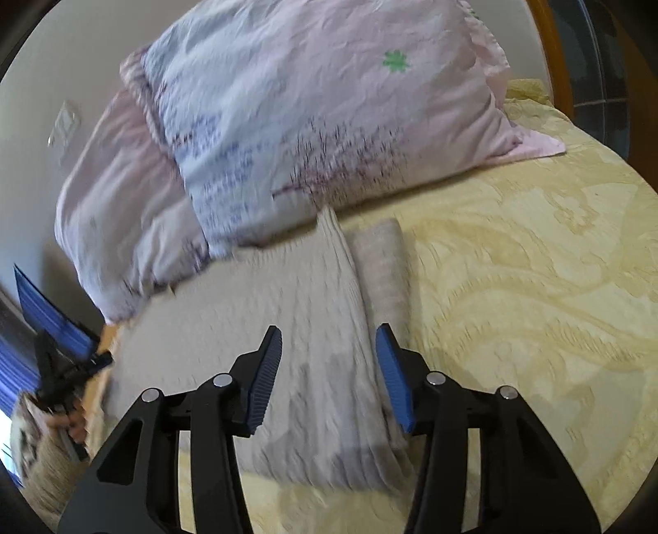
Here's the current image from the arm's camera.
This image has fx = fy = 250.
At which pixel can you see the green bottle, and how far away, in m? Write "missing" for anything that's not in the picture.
missing

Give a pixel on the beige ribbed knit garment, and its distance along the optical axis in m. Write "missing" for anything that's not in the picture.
(255, 311), 0.24 m

